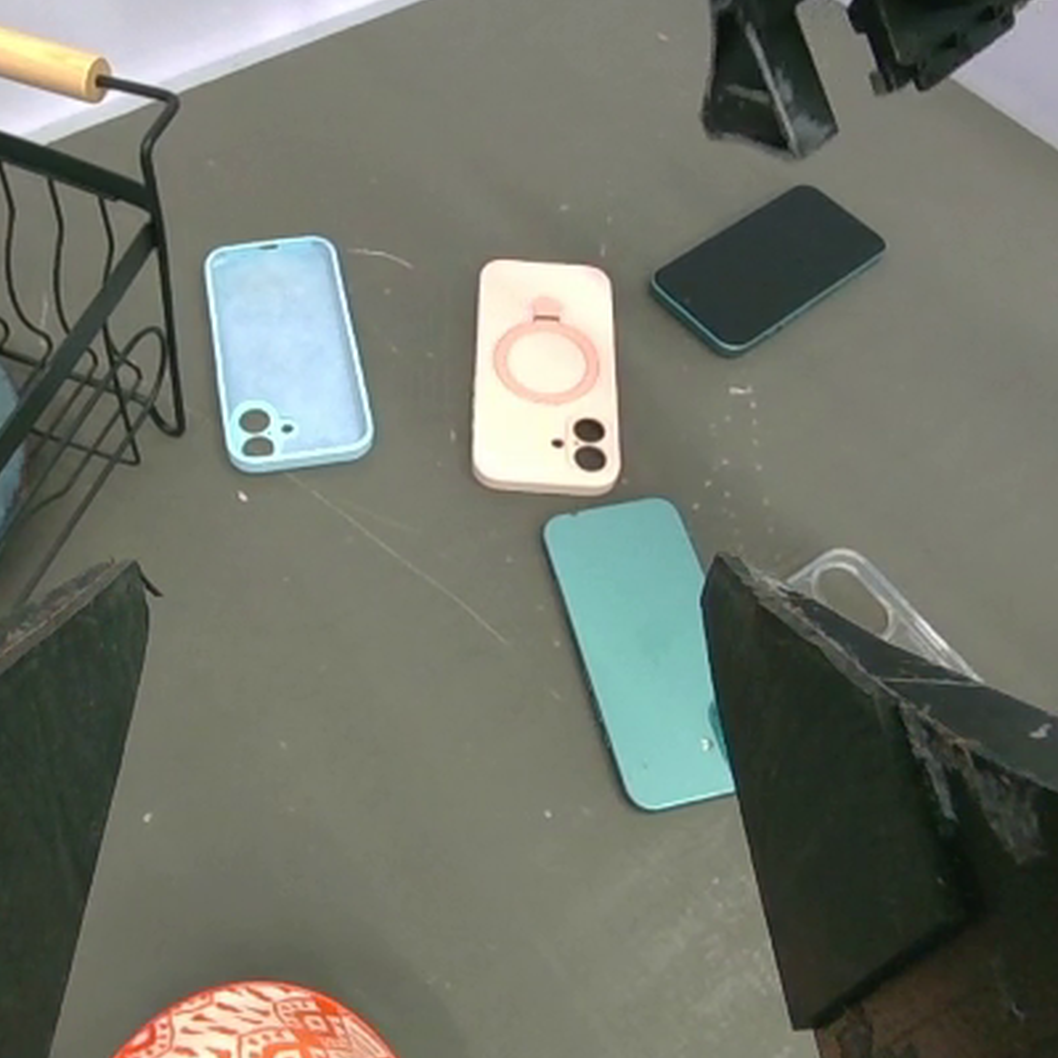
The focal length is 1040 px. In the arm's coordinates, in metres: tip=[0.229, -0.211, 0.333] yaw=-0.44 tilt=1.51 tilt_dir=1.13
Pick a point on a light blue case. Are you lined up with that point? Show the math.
Light blue case: at (287, 346)
Spot straight below the gripper: (399, 979)
Gap right in the picture: about -0.067 m
Gap up in the picture: about 0.313 m
Picture right, in the arm's axes = (cos(yaw), sin(yaw)) = (cos(-0.44), sin(-0.44)) = (0.905, -0.426)
Picture up, in the arm's axes = (-sin(yaw), cos(yaw)) = (0.426, 0.905)
Move = gap right * picture right + gap up * picture up = -0.067 * (0.905, -0.426) + 0.313 * (0.426, 0.905) = (0.073, 0.312) m
New position = tip + move = (0.229, -0.211) + (0.073, 0.312) = (0.302, 0.101) m
Length of the move = sqrt(0.073^2 + 0.312^2) = 0.320 m
Lined up (within 0.02 m)? 0.320 >= 0.02, so no
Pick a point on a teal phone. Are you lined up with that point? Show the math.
Teal phone: at (640, 685)
Spot straight below the gripper: (399, 979)
Gap right in the picture: about 0.107 m
Gap up in the picture: about 0.121 m
Picture right, in the arm's axes = (cos(yaw), sin(yaw)) = (cos(-0.44), sin(-0.44)) = (0.905, -0.426)
Picture up, in the arm's axes = (-sin(yaw), cos(yaw)) = (0.426, 0.905)
Move = gap right * picture right + gap up * picture up = 0.107 * (0.905, -0.426) + 0.121 * (0.426, 0.905) = (0.148, 0.064) m
New position = tip + move = (0.229, -0.211) + (0.148, 0.064) = (0.377, -0.147) m
Length of the move = sqrt(0.148^2 + 0.064^2) = 0.161 m
Lined up (within 0.02 m)? 0.161 >= 0.02, so no
